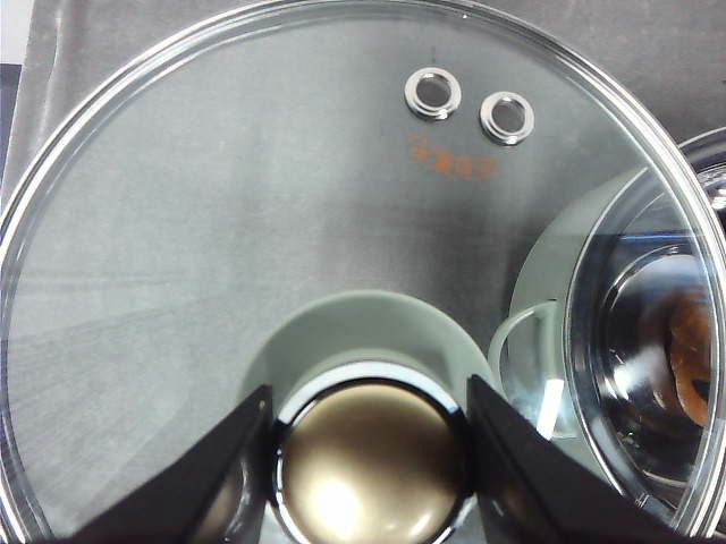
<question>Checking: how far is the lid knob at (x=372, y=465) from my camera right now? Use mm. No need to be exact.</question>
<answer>approx. 79 millimetres</answer>
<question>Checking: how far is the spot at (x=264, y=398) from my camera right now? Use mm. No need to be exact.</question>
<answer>approx. 93 millimetres</answer>
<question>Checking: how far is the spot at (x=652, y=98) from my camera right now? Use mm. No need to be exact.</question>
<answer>approx. 427 millimetres</answer>
